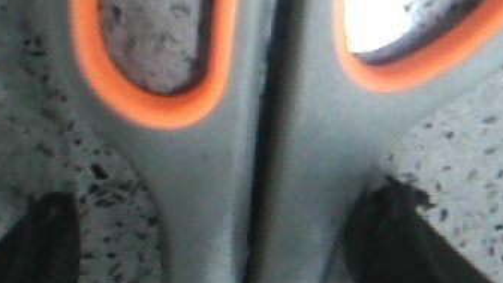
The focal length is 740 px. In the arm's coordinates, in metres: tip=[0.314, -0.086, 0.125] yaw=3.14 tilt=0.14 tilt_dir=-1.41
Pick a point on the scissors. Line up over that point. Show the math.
Scissors: at (255, 175)
Spot straight below the gripper: (221, 244)
Offset right in the image ≈ 0.005 m
Offset up in the image ≈ 0.011 m
Image right, in the arm's axes = (cos(yaw), sin(yaw)) = (cos(3.14), sin(3.14)) = (-1.000, 0.002)
Image up, in the arm's axes = (-sin(yaw), cos(yaw)) = (-0.002, -1.000)
Move = offset right · image right + offset up · image up = 0.005 · (-1.000, 0.002) + 0.011 · (-0.002, -1.000) = (-0.005, -0.011) m
Target = tip + move = (0.314, -0.086) + (-0.005, -0.011) = (0.309, -0.097) m
Distance to move = √((-0.005)² + (-0.011)²) = 0.012 m
Already lined up (within 0.02 m)? 0.012 < 0.02, so yes
